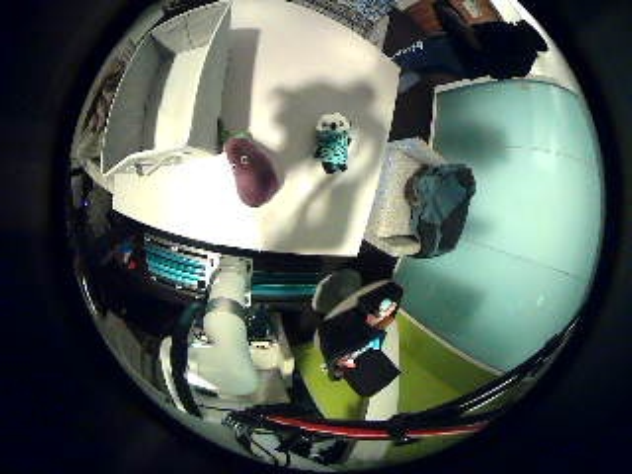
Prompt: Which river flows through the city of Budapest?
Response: The Danube

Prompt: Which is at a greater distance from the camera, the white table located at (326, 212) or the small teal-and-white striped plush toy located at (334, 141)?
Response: the white table

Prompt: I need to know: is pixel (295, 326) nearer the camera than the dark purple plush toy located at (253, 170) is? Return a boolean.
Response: false

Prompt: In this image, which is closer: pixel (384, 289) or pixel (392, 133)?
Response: pixel (384, 289)

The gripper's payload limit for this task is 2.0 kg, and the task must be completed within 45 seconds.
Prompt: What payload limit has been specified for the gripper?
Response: The specified payload limit is 2.0 kg.

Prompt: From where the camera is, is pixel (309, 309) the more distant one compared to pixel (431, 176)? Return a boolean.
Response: true

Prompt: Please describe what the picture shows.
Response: A fisheye view shows a white table holding a pale open bin, a purple object and a small teal-patterned toy, with a pale robot arm, cables and a pale teal surface nearby.

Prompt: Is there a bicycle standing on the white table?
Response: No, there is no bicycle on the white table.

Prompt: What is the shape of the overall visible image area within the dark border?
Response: Circular

